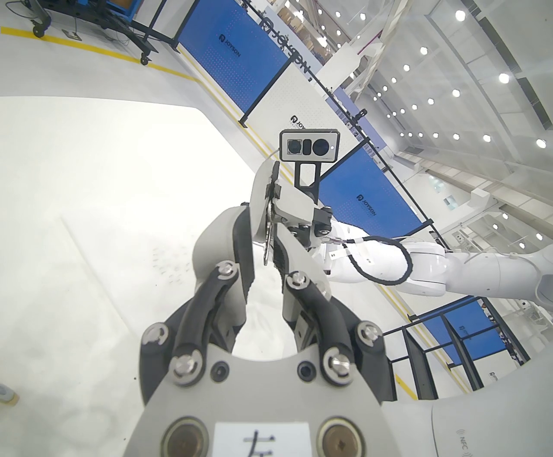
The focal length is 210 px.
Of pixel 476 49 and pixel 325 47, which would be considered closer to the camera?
pixel 476 49

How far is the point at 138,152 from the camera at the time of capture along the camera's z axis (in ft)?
1.24

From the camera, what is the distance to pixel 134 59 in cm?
182.5

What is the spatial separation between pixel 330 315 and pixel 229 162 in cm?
61.3

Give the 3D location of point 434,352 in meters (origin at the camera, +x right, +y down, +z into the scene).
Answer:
(2.967, 2.210, 3.494)

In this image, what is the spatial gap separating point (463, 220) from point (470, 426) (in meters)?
5.82

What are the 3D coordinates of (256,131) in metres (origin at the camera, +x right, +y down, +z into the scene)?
(-0.179, -1.464, 3.084)

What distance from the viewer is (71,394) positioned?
167mm

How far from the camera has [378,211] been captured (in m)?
2.93

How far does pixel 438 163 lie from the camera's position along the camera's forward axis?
551.6cm

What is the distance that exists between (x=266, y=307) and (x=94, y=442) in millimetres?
301

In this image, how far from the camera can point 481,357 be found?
10.690 ft

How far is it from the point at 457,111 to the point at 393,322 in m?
4.92

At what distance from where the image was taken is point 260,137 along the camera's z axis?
10.218ft

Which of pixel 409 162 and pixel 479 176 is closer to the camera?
pixel 479 176

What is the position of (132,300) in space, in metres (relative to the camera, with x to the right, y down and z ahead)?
(-0.167, 0.087, 0.247)

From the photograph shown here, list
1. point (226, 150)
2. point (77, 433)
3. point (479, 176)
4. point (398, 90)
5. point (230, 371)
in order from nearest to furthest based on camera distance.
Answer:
point (230, 371) → point (77, 433) → point (226, 150) → point (479, 176) → point (398, 90)

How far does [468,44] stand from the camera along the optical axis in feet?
10.17

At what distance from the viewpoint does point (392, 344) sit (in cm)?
257.2

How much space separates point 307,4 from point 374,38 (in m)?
2.16

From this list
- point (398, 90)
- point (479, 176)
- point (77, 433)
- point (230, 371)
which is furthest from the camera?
point (398, 90)

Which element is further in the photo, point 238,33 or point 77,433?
point 238,33

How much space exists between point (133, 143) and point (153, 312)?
0.31 metres
